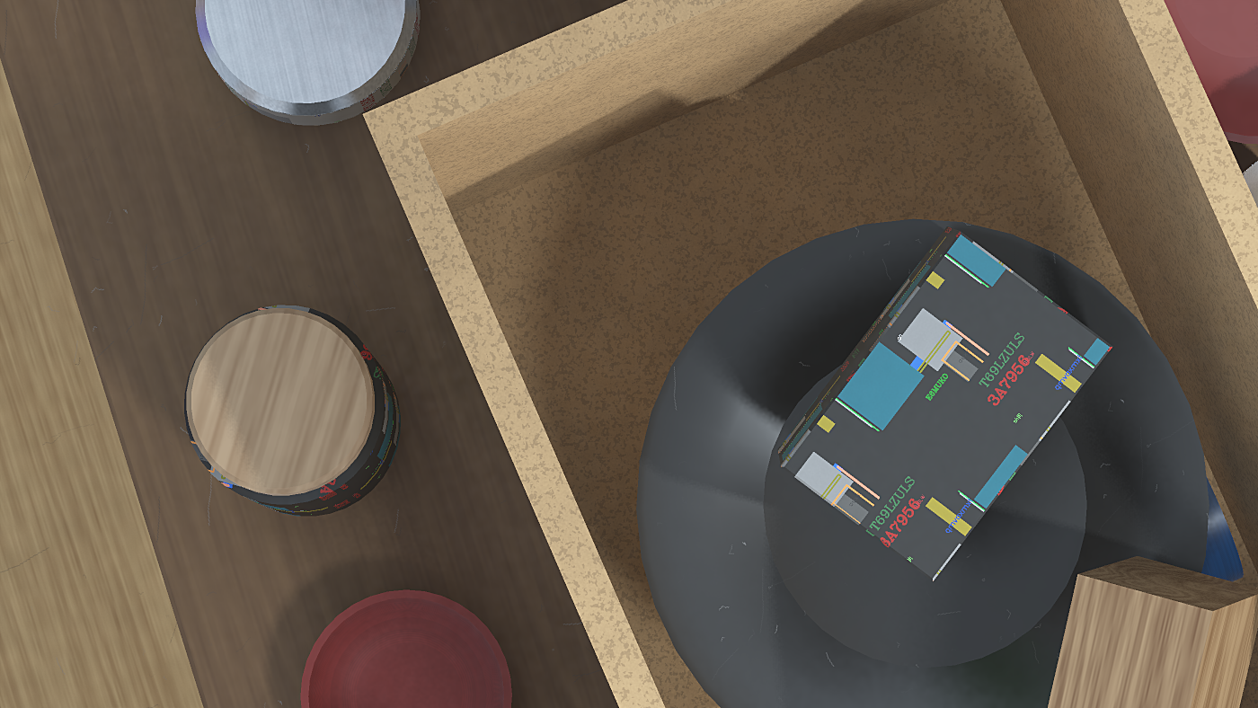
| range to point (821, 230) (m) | 1.45 |
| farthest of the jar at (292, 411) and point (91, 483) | point (91, 483) |
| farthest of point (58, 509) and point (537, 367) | point (58, 509) |
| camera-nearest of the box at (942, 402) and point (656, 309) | box at (942, 402) |
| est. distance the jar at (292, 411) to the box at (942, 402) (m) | 0.24 |
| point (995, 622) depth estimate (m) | 1.34 |
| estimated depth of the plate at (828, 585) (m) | 1.35 |
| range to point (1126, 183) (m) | 1.36 |
